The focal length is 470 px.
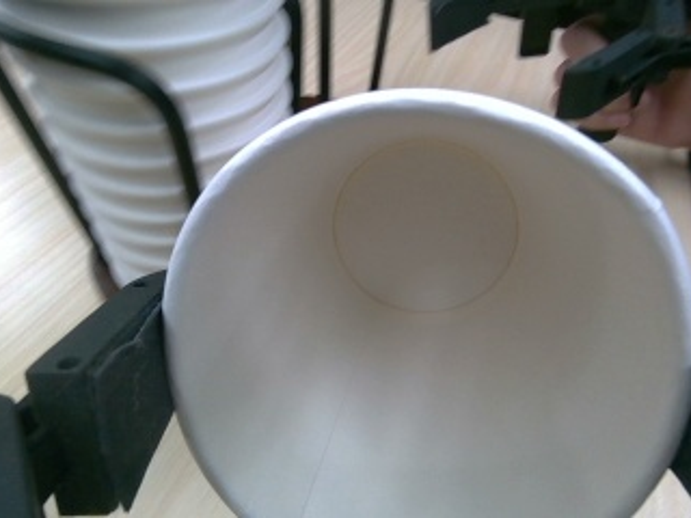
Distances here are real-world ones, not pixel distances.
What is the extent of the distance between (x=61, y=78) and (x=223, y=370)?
0.098 metres

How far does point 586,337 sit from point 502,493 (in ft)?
0.099

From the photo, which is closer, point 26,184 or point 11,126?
point 26,184

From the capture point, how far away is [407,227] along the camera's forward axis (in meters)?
0.132

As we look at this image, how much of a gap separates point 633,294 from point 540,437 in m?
0.030

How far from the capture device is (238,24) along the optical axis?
12.7cm

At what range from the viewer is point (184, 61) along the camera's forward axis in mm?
125

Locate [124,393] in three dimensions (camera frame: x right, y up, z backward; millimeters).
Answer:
(-31, -19, -66)

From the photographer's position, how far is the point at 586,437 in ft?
0.247

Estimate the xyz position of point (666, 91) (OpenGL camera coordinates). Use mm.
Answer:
(175, 92, -255)

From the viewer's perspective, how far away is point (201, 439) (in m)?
0.079

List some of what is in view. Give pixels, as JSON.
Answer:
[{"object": "cup", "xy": [426, 314]}]

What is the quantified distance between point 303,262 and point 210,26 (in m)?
0.068

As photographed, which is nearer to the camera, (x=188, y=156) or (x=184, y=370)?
(x=184, y=370)

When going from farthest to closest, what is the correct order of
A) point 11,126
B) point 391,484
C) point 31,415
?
point 11,126 → point 391,484 → point 31,415

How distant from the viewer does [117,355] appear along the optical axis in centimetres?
6.4

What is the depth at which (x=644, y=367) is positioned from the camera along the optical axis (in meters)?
0.069

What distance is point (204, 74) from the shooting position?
0.130m
